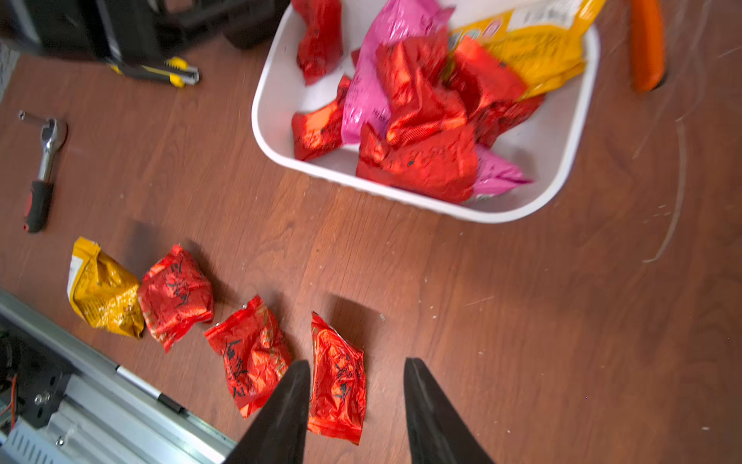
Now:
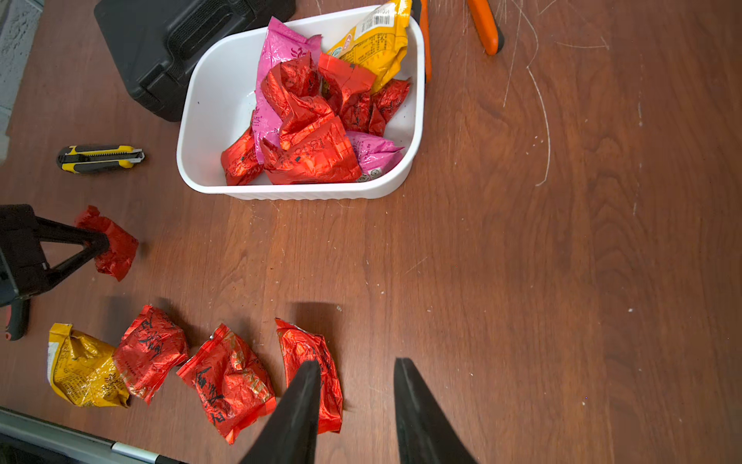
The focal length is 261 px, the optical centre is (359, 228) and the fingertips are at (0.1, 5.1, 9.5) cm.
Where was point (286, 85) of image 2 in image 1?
[418, 67]
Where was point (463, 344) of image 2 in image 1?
[509, 399]
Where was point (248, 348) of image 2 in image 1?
[277, 325]
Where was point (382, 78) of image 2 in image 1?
[530, 90]
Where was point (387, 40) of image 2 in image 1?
[559, 46]
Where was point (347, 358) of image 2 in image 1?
[379, 370]
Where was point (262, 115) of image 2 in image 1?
[364, 88]
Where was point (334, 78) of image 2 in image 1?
[475, 74]
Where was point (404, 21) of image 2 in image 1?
[583, 26]
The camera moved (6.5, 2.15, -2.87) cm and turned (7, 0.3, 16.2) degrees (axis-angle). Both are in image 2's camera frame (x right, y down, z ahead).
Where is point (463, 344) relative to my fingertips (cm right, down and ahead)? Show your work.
Same point in image 1: (509, 399)
Lens distortion: small
Corrected for the turn = (509, 399) rotated by (-7, -0.3, -16.2) degrees = (569, 393)
Disparity in x = 569 - 463 = 106 px
Pixels from centre = 569 - 359 = 210 px
Depth = (focal length * move right - pixels from centre * move ahead) / disparity = (261 * 6.5 - 210 * (-2.87)) / 106 = (1696.5 - (-602.7)) / 106 = 2299.2 / 106 = 21.7 cm
Right of the camera: about 8.8 cm
Down from the camera: about 9.0 cm
Offset = (right, down, depth) - fingertips = (8.8, 9.0, 21.7) - (0.1, 5.1, 9.5) = (8.7, 3.9, 12.2) cm
If I closed now, would that point be between the fingertips? no
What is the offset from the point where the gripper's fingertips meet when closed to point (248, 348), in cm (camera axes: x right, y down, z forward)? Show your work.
Same point in image 1: (277, 325)
Lens distortion: small
Corrected for the turn = (277, 325) rotated by (-7, -0.3, -16.2) degrees = (307, 384)
Disparity in x = 307 - 248 = 59 px
Pixels from centre = 307 - 359 = -52 px
Depth = (focal length * move right - pixels from centre * move ahead) / disparity = (261 * 6.5 - (-52) * (-2.87)) / 59 = (1696.5 - 149.24) / 59 = 1547.26 / 59 = 26.2 cm
Right of the camera: about -11.2 cm
Down from the camera: about 11.3 cm
Offset = (right, down, depth) - fingertips = (-11.2, 11.3, 26.2) - (0.1, 5.1, 9.5) = (-11.3, 6.2, 16.7) cm
If I closed now, would that point be between the fingertips? no
